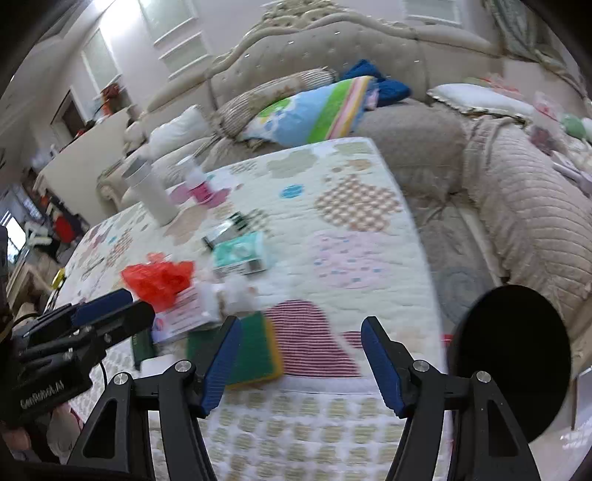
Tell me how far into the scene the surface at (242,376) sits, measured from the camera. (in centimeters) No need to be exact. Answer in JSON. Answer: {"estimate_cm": 18}
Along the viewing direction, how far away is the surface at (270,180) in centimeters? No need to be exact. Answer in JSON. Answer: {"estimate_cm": 44}
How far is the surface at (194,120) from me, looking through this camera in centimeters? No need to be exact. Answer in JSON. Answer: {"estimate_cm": 137}
